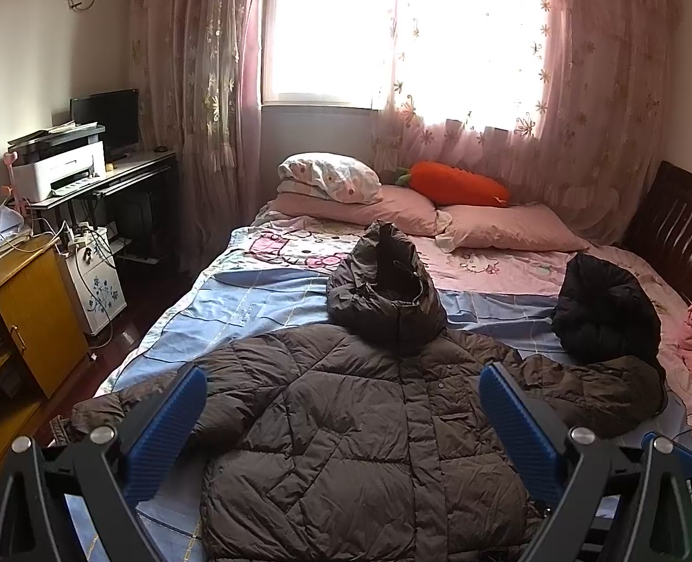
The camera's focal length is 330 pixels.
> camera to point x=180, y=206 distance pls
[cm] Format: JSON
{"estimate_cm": 165.9}
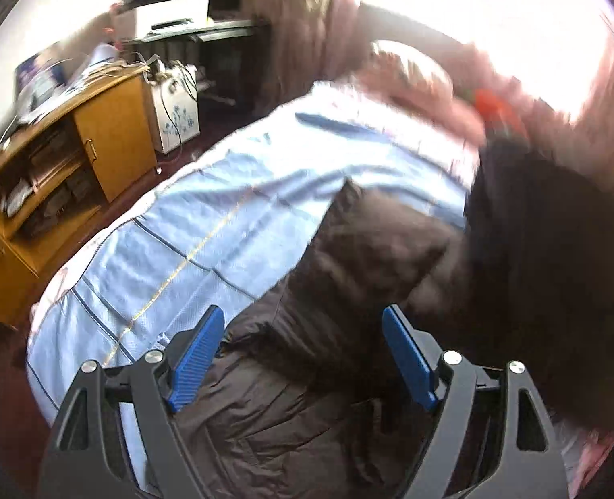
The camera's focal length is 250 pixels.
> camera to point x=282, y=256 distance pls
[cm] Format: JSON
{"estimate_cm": 33.6}
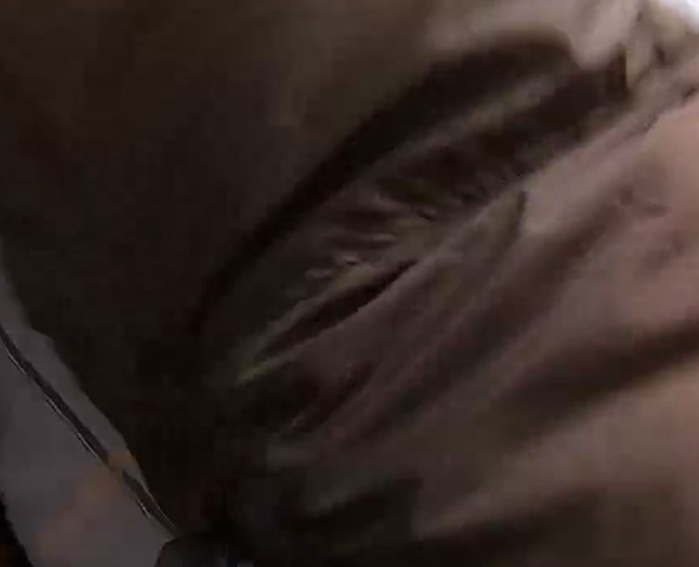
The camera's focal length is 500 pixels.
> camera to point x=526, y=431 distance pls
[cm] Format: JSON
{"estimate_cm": 5.3}
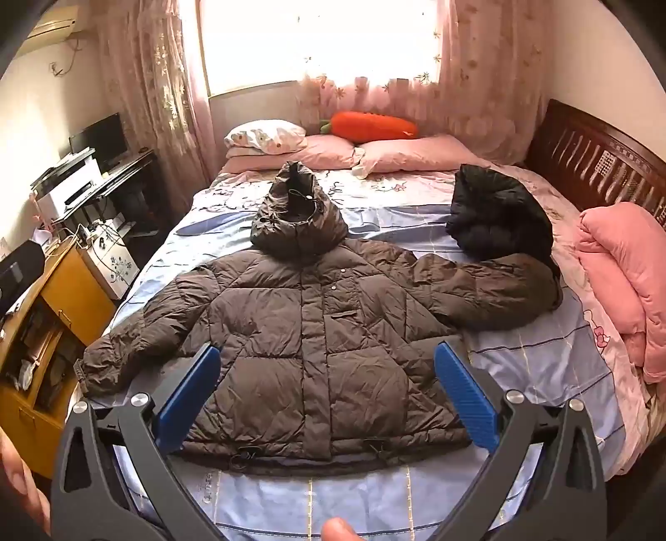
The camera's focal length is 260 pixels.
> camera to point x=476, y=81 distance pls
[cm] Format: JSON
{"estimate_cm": 99.0}
